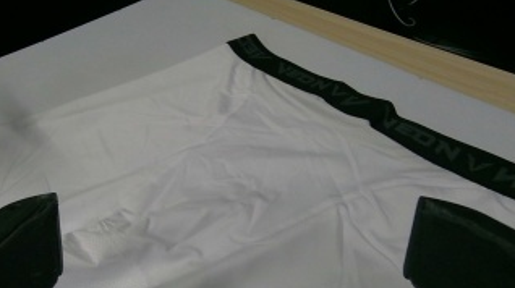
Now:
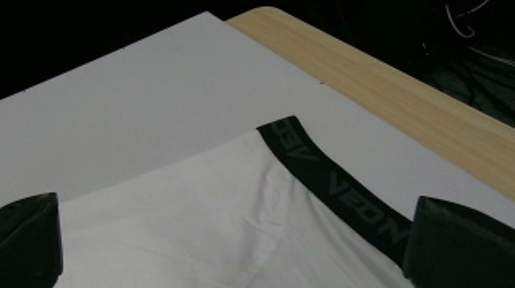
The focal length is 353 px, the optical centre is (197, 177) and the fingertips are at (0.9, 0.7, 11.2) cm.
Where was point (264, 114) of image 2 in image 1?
[231, 36]
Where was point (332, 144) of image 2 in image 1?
[281, 50]
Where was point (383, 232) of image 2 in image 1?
[313, 86]
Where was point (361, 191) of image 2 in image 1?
[300, 70]
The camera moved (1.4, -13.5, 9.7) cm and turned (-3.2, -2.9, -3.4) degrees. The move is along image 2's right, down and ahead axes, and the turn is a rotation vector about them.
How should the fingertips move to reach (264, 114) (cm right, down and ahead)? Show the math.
In image 1: (231, 36)
Lens distortion: small
With the camera's turn undone = (231, 36) rotated by (3.2, 2.9, 3.4) degrees = (259, 14)
Parallax in y = 14 − 114 = -100 px
Pixels from centre = 14 − 177 = -163 px
Depth = (focal length × move down − pixels from centre × move ahead) / parallax = (353 × (-13.5) − (-163) × 9.7) / (-100) = (-4765.5 − (-1581.1)) / (-100) = -3184.4 / (-100) = 31.8 cm
Right of the camera = (x − centre x) × depth / focal length = (264 − 197) × 31.8 / 353 = 6.0 cm
Down from the camera = (y − centre y) × depth / focal length = (114 − 177) × 31.8 / 353 = -5.7 cm
From the fingertips = (right, down, depth) − fingertips = (6.0, -5.7, 31.8) − (0.9, 0.7, 11.2) = (5.1, -6.4, 20.6) cm
Between the fingers? no
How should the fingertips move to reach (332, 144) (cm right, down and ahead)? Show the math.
In image 1: (281, 50)
Lens distortion: small
With the camera's turn undone = (281, 50) rotated by (3.2, 2.9, 3.4) degrees = (310, 31)
Parallax in y = 31 − 144 = -113 px
Pixels from centre = 31 − 177 = -146 px
Depth = (focal length × move down − pixels from centre × move ahead) / parallax = (353 × (-13.5) − (-146) × 9.7) / (-113) = (-4765.5 − (-1416.2)) / (-113) = -3349.3 / (-113) = 29.6 cm
Right of the camera = (x − centre x) × depth / focal length = (332 − 197) × 29.6 / 353 = 11.3 cm
Down from the camera = (y − centre y) × depth / focal length = (144 − 177) × 29.6 / 353 = -2.8 cm
From the fingertips = (right, down, depth) − fingertips = (11.3, -2.8, 29.6) − (0.9, 0.7, 11.2) = (10.4, -3.5, 18.4) cm
Between the fingers? no
